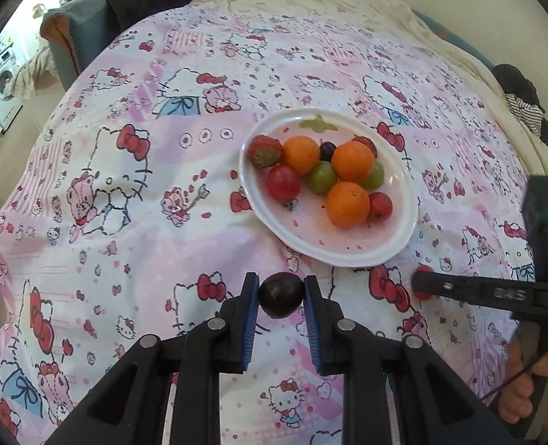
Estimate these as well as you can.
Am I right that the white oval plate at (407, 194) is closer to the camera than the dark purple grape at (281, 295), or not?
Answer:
No
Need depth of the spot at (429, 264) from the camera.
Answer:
21.3 centimeters
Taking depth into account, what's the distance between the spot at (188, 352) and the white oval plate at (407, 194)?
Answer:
25.9 centimeters
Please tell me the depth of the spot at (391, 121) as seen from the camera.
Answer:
28.4 centimeters
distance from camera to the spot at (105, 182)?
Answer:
17.6 centimeters
